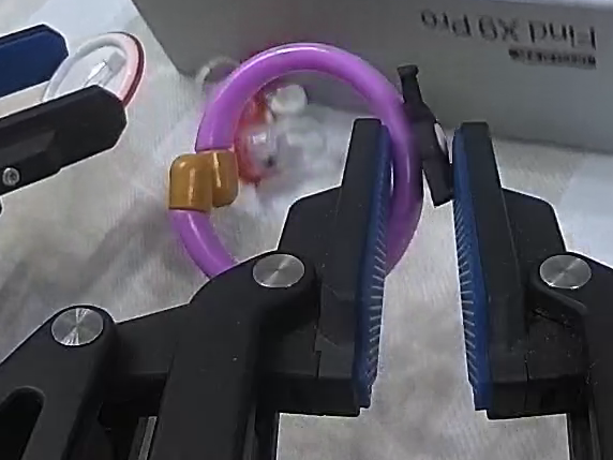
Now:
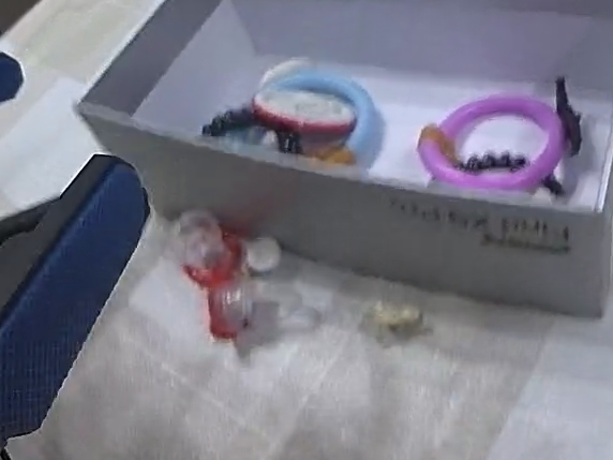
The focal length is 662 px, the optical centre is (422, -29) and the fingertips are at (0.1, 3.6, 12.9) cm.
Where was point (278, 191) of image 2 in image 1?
[308, 17]
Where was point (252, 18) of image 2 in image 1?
out of view
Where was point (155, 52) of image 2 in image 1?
out of view
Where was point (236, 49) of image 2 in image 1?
out of view
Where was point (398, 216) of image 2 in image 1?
[427, 31]
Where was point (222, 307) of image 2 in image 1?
[248, 149]
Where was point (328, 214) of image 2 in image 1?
[356, 40]
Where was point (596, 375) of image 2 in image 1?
out of view
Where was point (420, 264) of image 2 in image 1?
[446, 96]
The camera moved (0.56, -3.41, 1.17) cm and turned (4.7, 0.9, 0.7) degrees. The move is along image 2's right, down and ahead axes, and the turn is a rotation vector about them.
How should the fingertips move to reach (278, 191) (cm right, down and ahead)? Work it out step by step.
Match in image 1: (308, 17)
Lens distortion: too large to triangulate
Estimated depth ≈ 18.5 cm
Right of the camera ≈ -4.3 cm
Down from the camera ≈ 6.5 cm
From the fingertips = (right, down, depth) − fingertips = (-4.3, 6.5, 18.5) − (0.1, 3.6, 12.9) = (-4.4, 2.9, 5.6) cm
Between the fingers? no
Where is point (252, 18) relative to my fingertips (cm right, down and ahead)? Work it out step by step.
Match in image 1: out of view, so can't triangulate
Estimated depth ≈ 29.2 cm
Right of the camera ≈ -7.7 cm
Down from the camera ≈ 2.2 cm
From the fingertips = (right, down, depth) − fingertips = (-7.7, 2.2, 29.2) − (0.1, 3.6, 12.9) = (-7.8, -1.4, 16.3) cm
Between the fingers? no
